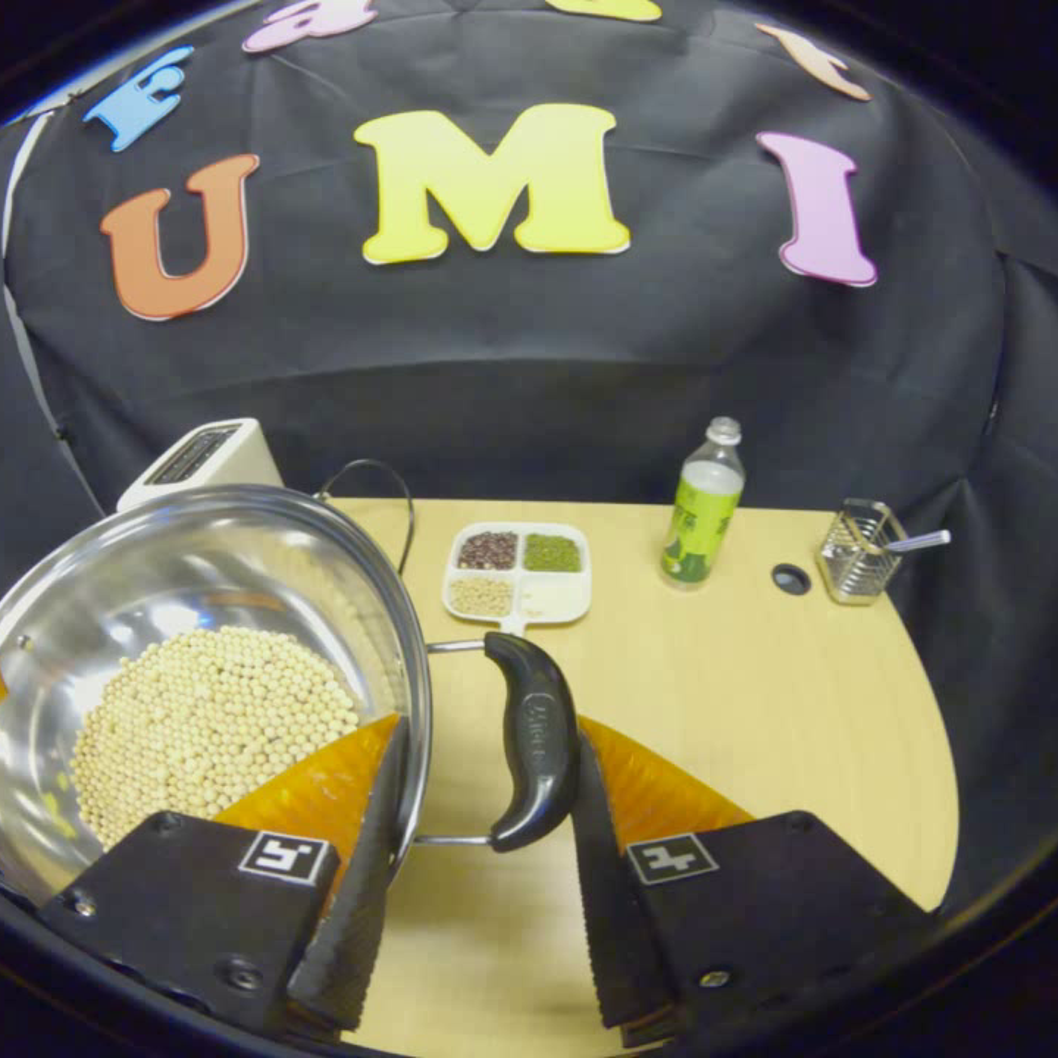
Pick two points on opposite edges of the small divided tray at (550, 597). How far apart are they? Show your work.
Real size ≈ 16.3 cm
Opposite edges: (444, 578), (591, 578)
Size in the image = 591 - 444 = 147 px
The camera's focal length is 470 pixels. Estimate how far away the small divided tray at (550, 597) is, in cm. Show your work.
Depth = focal length * real size / size in the image = 470 * 16.3 / 147 = 52.1 cm
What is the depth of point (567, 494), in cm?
76.2
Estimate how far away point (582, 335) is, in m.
0.589
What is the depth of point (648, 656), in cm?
43.5
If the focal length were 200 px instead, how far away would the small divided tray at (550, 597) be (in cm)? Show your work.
Depth = focal length * real size / size in the image = 200 * 16.3 / 147 = 22.2 cm
